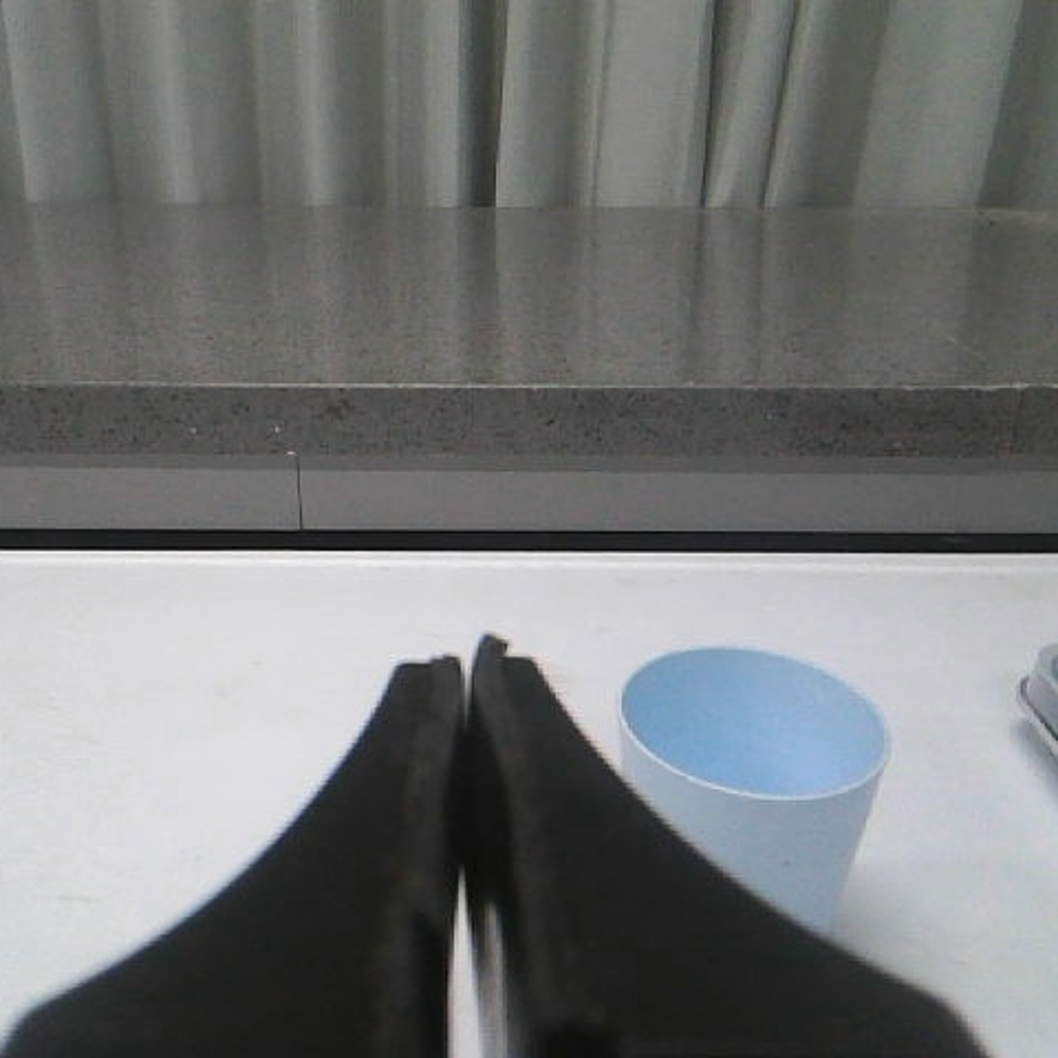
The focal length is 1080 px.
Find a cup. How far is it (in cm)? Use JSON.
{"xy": [752, 748], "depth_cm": 36.0}
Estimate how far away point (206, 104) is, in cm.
110.1
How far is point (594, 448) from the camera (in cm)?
56.4
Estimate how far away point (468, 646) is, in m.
0.502
